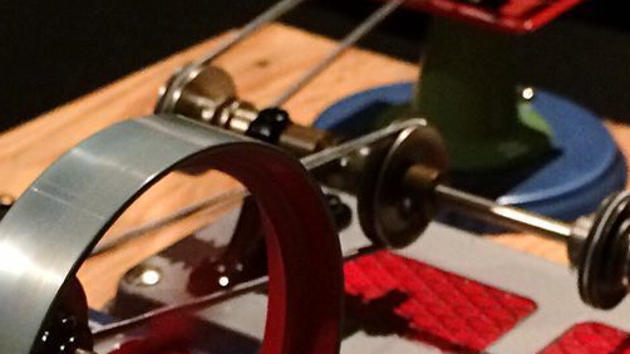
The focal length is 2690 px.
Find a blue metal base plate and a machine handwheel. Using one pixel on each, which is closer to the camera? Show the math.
Blue metal base plate: at (541, 185), depth ≈ 61.3 cm
Machine handwheel: at (45, 344), depth ≈ 41.4 cm
Comparison: 41.4 < 61.3
Answer: machine handwheel
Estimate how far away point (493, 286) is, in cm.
54.3
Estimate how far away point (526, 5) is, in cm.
59.4
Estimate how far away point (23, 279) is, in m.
0.395
